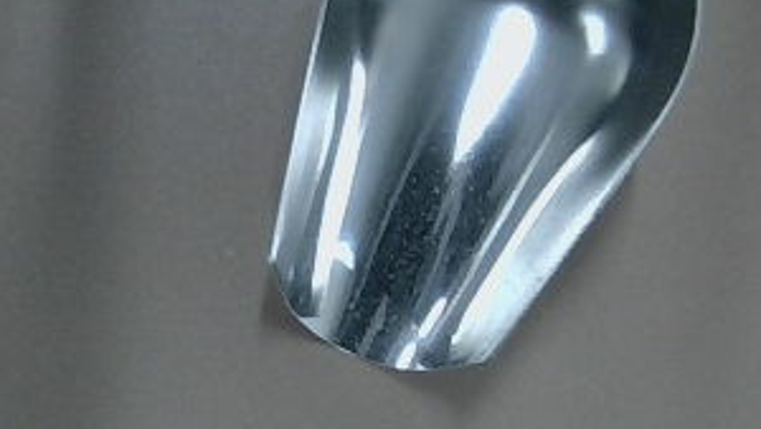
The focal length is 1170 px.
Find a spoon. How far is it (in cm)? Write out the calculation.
Pixel: (506, 29)
Endpoints: (326, 1), (663, 113)
Size in pixels = √((663 - 326)² + (113 - 1)²) = 355 px
Physical size ≈ 9.5 cm
Depth = focal length · physical size / size in pixels = 1170 · 9.5 / 355 = 31.3 cm
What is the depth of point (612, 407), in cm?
34.3
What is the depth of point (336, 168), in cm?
32.0
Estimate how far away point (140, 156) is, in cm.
34.2
